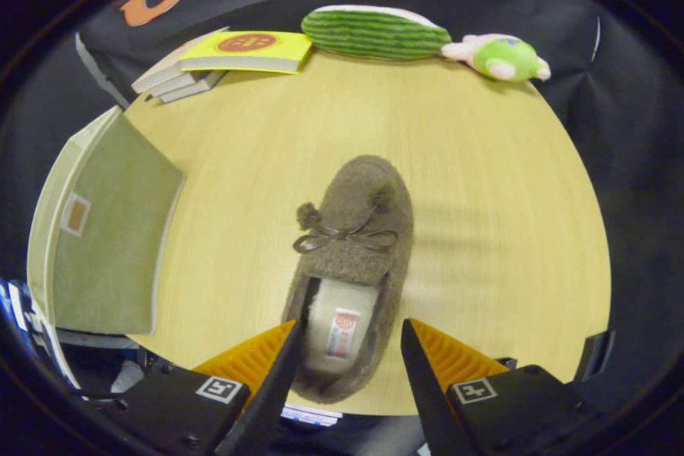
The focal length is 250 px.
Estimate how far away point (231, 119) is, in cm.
35.3
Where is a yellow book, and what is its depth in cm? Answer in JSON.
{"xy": [269, 51], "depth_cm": 35.5}
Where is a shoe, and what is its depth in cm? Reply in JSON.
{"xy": [354, 247], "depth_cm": 16.5}
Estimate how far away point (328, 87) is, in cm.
36.0
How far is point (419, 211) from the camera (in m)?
0.263
